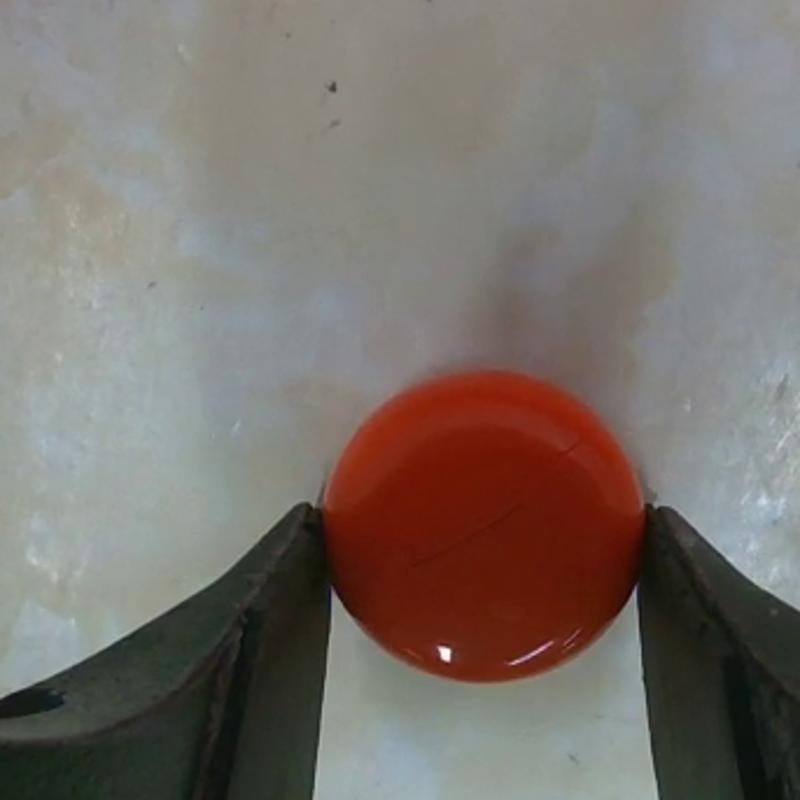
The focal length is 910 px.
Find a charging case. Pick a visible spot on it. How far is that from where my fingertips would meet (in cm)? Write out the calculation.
Where the fingertips would meet: pixel (491, 532), depth ~ 14.9 cm
Charging case: pixel (486, 525), depth ~ 13.3 cm
Forward = object depth - fingertip depth = 13.3 - 14.9 = -1.6 cm
Right of the fingertips ~ -0.1 cm
Down from the fingertips ~ -0.3 cm
Total distance = sqrt(forward**2 + right**2 + down**2) = sqrt((-1.6)**2 + (-0.1)**2 + (-0.3)**2) = 1.6 cm
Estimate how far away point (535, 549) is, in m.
0.134
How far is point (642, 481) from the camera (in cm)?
15.3
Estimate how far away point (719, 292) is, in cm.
14.5
